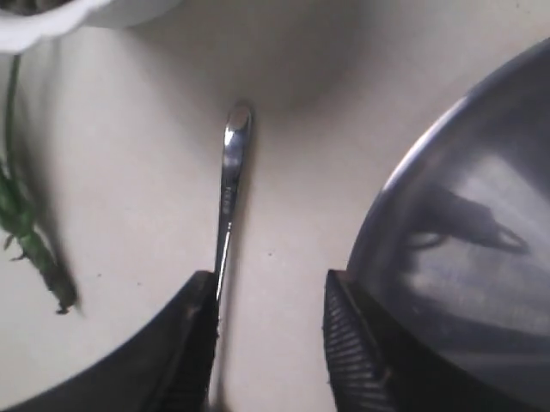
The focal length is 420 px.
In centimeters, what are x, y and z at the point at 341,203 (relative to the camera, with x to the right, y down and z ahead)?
(2.8, 0.6, 17.7)

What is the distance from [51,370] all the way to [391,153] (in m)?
0.211

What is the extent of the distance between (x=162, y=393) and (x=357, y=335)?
0.039 m

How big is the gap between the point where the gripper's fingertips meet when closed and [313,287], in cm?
6.9

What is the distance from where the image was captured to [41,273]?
0.690 feet

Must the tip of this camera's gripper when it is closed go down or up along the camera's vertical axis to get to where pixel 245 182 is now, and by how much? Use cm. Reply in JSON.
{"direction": "up", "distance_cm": 3.5}

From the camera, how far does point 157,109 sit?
0.189 meters

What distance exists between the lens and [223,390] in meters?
0.207

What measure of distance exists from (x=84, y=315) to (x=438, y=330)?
16.9 cm

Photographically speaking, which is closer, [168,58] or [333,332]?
[333,332]

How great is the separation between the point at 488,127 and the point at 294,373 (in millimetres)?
134

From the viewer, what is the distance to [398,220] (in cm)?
16.2

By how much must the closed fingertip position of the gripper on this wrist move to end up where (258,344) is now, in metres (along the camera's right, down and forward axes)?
(-0.007, 0.041, 0.078)

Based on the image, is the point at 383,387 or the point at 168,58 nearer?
the point at 383,387

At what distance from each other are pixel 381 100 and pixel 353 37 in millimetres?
27

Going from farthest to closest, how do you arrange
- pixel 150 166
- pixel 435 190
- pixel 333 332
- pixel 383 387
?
pixel 150 166 → pixel 435 190 → pixel 333 332 → pixel 383 387

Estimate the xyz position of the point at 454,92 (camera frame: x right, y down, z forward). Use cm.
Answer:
(6.7, -3.6, 15.9)

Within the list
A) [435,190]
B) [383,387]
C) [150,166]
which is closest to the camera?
[383,387]

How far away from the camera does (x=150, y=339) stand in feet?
0.264

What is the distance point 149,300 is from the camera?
208mm

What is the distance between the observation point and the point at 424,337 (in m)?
0.175

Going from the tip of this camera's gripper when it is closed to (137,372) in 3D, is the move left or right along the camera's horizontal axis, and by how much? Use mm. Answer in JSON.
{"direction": "left", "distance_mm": 21}

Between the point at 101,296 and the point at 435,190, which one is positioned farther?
the point at 101,296

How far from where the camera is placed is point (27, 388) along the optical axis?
0.238 m

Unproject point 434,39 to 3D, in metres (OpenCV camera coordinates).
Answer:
(0.060, -0.055, 0.158)

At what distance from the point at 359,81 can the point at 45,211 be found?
6.43 inches

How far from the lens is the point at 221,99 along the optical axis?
18.2cm
